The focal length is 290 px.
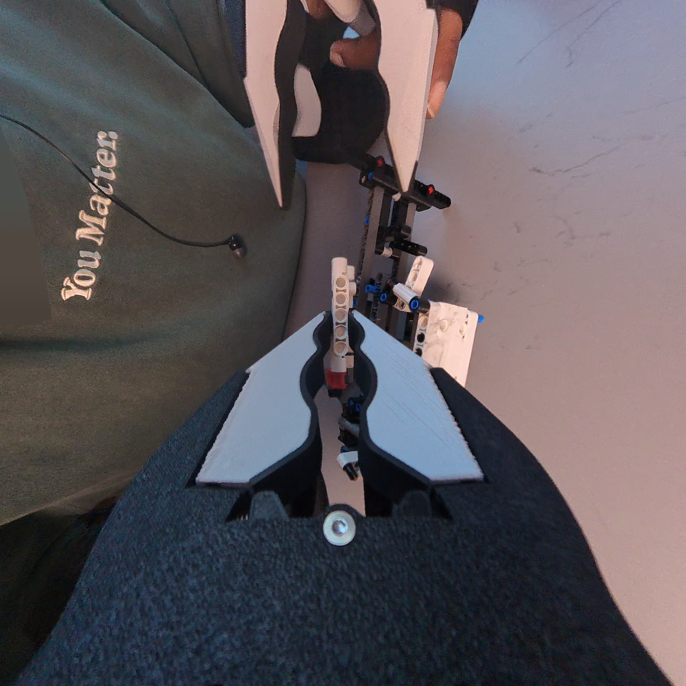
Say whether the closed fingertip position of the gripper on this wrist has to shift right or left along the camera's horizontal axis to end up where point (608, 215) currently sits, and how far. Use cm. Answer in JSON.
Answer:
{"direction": "right", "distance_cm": 14.8}

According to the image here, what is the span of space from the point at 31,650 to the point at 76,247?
269 mm

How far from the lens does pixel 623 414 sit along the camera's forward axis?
0.145 meters

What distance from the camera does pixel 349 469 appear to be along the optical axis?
0.167 meters

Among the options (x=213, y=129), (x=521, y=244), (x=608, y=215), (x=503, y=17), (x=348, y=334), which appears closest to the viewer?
(x=348, y=334)

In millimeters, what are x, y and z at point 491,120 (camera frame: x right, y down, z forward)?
(111, -166, 215)

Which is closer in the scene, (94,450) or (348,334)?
(348,334)

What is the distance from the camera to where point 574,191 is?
6.81 inches

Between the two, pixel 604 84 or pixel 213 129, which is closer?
pixel 604 84

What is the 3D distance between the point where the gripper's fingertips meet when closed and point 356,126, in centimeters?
25.1

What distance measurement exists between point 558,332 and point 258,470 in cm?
18.1

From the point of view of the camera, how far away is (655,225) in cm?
14.7

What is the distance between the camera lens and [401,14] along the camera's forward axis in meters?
0.117

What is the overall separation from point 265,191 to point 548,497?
1.105ft

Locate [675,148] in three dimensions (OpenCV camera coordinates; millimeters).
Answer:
(169, -99, 147)

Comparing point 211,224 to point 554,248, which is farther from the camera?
point 211,224

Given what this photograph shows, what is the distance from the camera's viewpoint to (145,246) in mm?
228

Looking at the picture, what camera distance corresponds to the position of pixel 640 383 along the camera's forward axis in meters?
0.142

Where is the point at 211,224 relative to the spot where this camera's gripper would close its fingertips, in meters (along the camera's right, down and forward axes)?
(-0.120, -0.094, 0.111)

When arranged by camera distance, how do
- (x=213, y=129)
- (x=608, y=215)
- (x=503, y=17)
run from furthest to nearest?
1. (x=213, y=129)
2. (x=503, y=17)
3. (x=608, y=215)

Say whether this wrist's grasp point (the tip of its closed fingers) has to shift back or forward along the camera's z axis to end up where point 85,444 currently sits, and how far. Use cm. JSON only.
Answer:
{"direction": "forward", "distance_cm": 5.0}

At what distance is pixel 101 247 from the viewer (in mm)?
211

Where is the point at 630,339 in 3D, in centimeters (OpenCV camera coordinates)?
(14.7, -0.2, 14.7)

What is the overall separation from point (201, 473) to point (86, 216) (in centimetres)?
24.0

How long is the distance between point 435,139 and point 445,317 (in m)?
0.187

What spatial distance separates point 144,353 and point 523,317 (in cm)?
26.9

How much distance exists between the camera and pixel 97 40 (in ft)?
0.761
